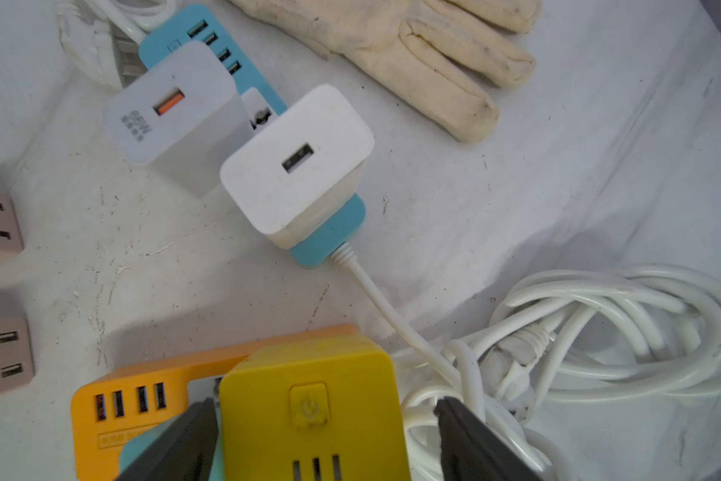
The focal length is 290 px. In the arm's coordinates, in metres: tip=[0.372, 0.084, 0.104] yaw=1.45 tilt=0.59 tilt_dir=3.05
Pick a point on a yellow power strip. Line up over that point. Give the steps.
Yellow power strip: at (131, 399)
Spot straight below the gripper: (324, 416)
Gap right in the picture ≈ -0.103 m
Gap up in the picture ≈ -0.016 m (measured parallel to the ground, though from here the point appears above the landing spot)
Picture right, in the arm's axes = (cos(yaw), sin(yaw)) = (cos(1.45), sin(1.45)) = (0.121, 0.993)
Picture up, in the arm's axes = (-sin(yaw), cos(yaw)) = (-0.993, 0.121)
Move = gap right × picture right + gap up × picture up = -0.103 × (0.121, 0.993) + (-0.016) × (-0.993, 0.121) = (0.003, -0.104) m
New position = tip + move = (0.372, 0.084) + (0.003, -0.104) = (0.375, -0.020) m
Distance to move = √(0.003² + (-0.104)²) = 0.104 m
Lined up already (within 0.02 m)? 0.104 ≥ 0.02, so no
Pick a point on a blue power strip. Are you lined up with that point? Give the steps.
Blue power strip: at (194, 25)
Spot straight below the gripper: (324, 416)
Gap right in the picture ≈ -0.079 m
Gap up in the picture ≈ 0.182 m
Picture right, in the arm's axes = (cos(yaw), sin(yaw)) = (cos(1.45), sin(1.45)) = (0.121, 0.993)
Picture up, in the arm's axes = (-sin(yaw), cos(yaw)) = (-0.993, 0.121)
Move = gap right × picture right + gap up × picture up = -0.079 × (0.121, 0.993) + 0.182 × (-0.993, 0.121) = (-0.190, -0.056) m
New position = tip + move = (0.372, 0.084) + (-0.190, -0.056) = (0.182, 0.028) m
Distance to move = √((-0.190)² + (-0.056)²) = 0.198 m
Lined up (within 0.02 m)? 0.198 ≥ 0.02, so no
